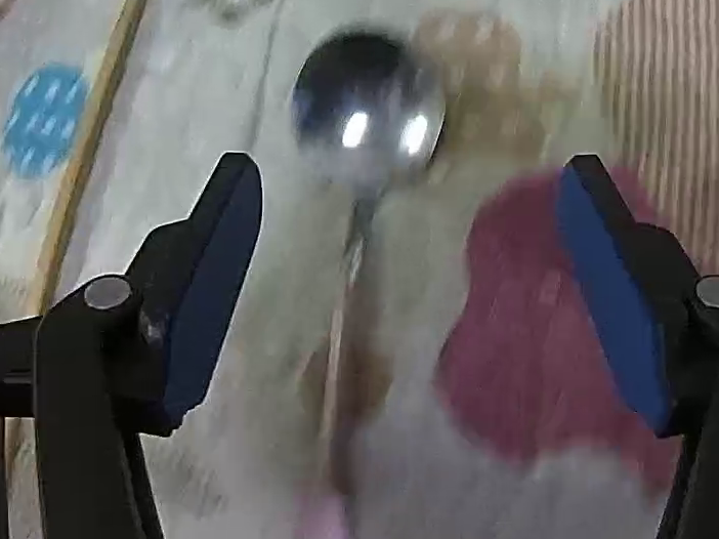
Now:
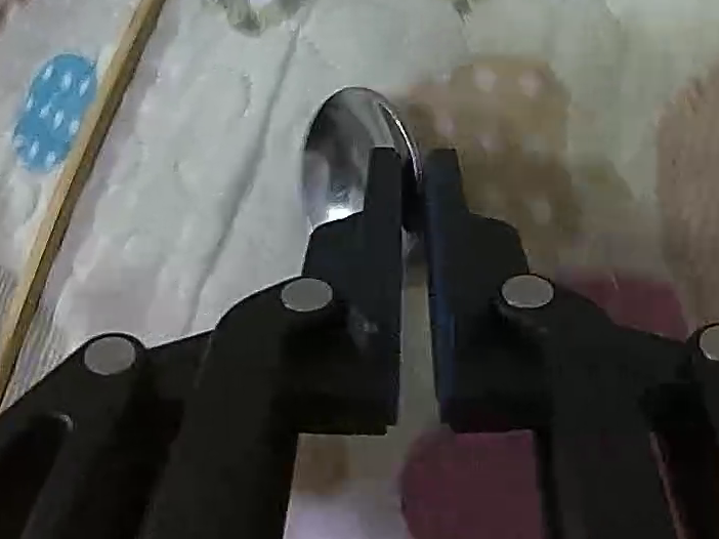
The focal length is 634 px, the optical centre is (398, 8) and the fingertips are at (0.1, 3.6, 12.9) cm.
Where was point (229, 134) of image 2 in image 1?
[225, 111]
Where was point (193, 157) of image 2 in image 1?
[193, 135]
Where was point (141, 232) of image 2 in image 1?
[154, 207]
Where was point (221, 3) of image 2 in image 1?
out of view
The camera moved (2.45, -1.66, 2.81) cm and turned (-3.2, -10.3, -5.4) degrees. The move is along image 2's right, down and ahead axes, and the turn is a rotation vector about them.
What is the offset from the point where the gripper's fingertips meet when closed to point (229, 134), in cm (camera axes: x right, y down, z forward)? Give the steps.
Match in image 1: (225, 111)
Lens distortion: small
Corrected for the turn = (225, 111) rotated by (3.2, 10.3, 5.4) degrees = (337, 61)
Shift in x = 337 - 229 = 108 px
Pixels from centre = 337 - 398 = -61 px
Depth = (focal length * move right - pixels from centre * move ahead) / shift = (634 * 2.45 - (-61) * 2.81) / 108 = (1553.3 - (-171.41)) / 108 = 1724.71 / 108 = 16.0 cm
Right of the camera ≈ -4.4 cm
Down from the camera ≈ 3.3 cm
Offset = (right, down, depth) - fingertips = (-4.4, 3.3, 16.0) - (0.1, 3.6, 12.9) = (-4.5, -0.3, 3.1) cm
Is that point where the fingertips would close? no
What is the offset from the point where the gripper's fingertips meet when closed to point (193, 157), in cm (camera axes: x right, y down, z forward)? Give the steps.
Match in image 1: (193, 135)
Lens distortion: large, but it mostly cancels out here
Corrected for the turn = (193, 135) rotated by (3.2, 10.3, 5.4) degrees = (306, 80)
Shift in x = 306 - 193 = 113 px
Pixels from centre = 306 - 398 = -92 px
Depth = (focal length * move right - pixels from centre * move ahead) / shift = (634 * 2.45 - (-92) * 2.81) / 113 = (1553.3 - (-258.52)) / 113 = 1811.82 / 113 = 16.0 cm
Right of the camera ≈ -5.5 cm
Down from the camera ≈ 4.0 cm
Offset = (right, down, depth) - fingertips = (-5.5, 4.0, 16.0) - (0.1, 3.6, 12.9) = (-5.6, 0.4, 3.1) cm
Is that point where the fingertips would close? no
